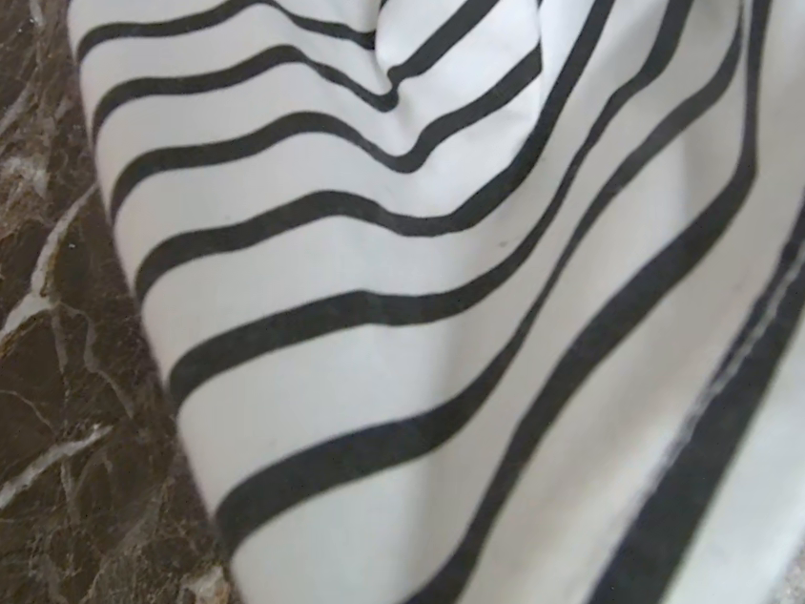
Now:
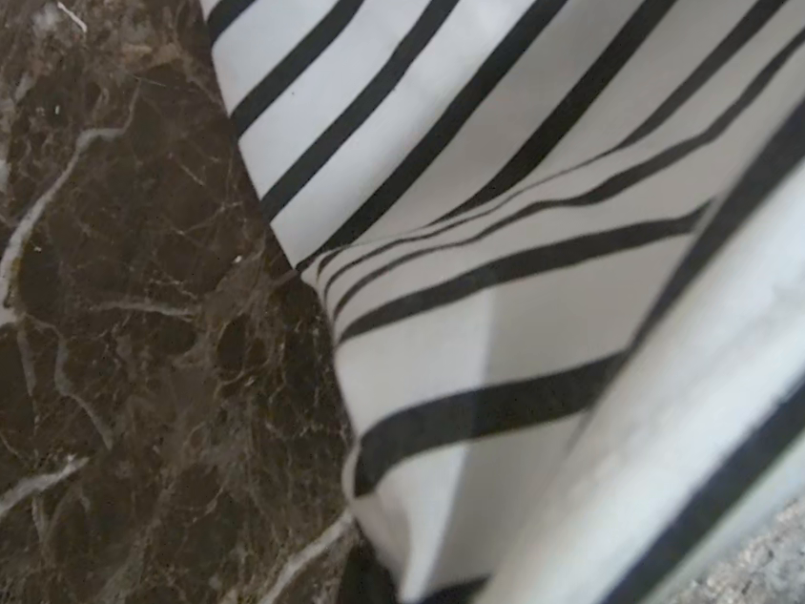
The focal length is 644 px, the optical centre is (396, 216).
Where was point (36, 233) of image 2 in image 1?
[71, 232]
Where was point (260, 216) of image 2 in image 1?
hidden
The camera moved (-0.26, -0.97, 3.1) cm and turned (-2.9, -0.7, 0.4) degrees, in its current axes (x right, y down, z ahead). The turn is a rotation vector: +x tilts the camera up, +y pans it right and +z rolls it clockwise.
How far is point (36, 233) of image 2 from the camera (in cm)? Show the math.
In image 1: (71, 232)
Lens distortion: small
With the camera's turn undone = (71, 232) rotated by (2.9, 0.7, -0.4) degrees = (81, 202)
Shift in x = 81 − 36 = 45 px
Pixels from centre = 81 − 396 = -315 px
Depth = (focal length × move right − pixels from centre × move ahead) / shift = (644 × (-0.26) − (-315) × 3.1) / 45 = (-167.44 − (-976.5)) / 45 = 809.06 / 45 = 18.0 cm
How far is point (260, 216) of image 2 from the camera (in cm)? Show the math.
In image 1: hidden, so can't triangulate
Estimated depth ≈ 16.9 cm
